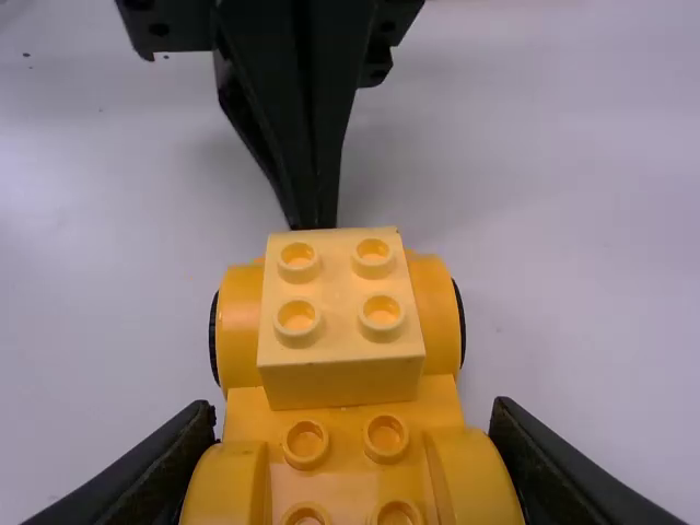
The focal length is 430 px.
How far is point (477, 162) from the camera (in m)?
0.186
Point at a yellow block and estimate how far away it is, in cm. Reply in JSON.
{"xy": [341, 338], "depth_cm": 8.1}
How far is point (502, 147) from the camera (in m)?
0.194
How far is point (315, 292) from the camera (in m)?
0.089
